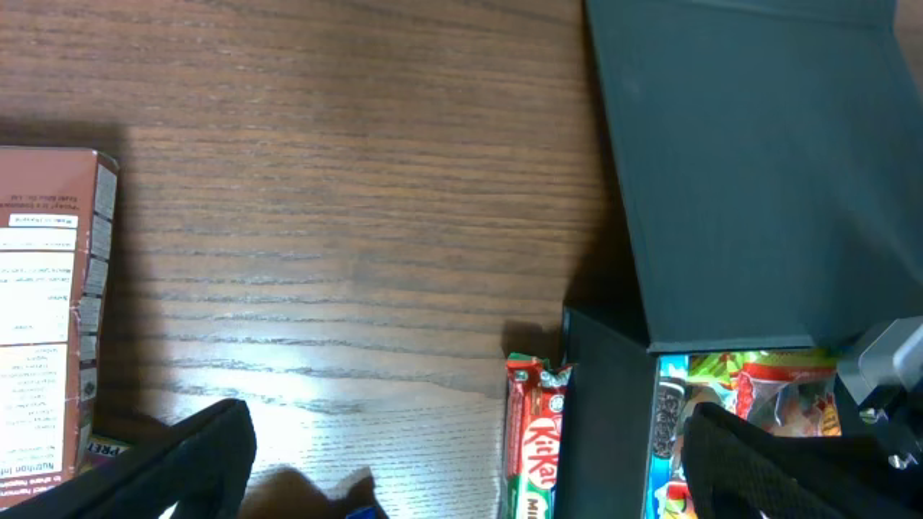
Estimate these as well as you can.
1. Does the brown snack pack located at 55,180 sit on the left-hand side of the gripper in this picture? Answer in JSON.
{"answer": true}
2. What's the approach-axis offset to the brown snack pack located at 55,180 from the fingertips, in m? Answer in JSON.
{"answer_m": 0.10}
